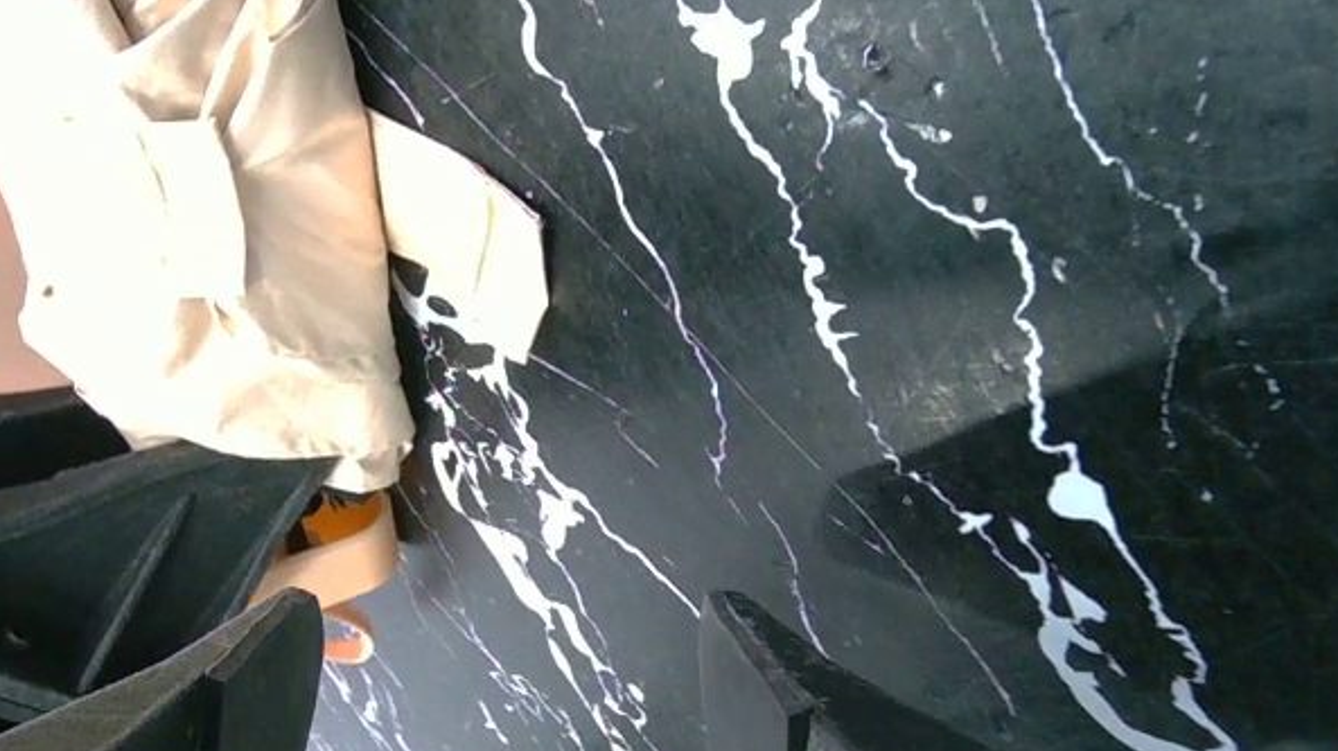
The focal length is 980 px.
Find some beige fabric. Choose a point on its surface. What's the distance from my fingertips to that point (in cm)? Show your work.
Where the fingertips would meet: at (504, 613), depth: about 14.9 cm
Beige fabric: at (186, 149), depth: about 16.0 cm
Ahead = object depth - fingertip depth = 16.0 - 14.9 = 1.1 cm
Right of the fingertips: about -5.3 cm
Down from the fingertips: about -7.5 cm
Total distance = sqrt(ahead^2 + right^2 + down^2) = sqrt(1.1^2 + (-5.3)^2 + (-7.5)^2) = 9.2 cm
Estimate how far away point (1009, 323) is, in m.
0.11
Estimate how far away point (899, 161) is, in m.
0.11
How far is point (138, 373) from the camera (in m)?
0.19
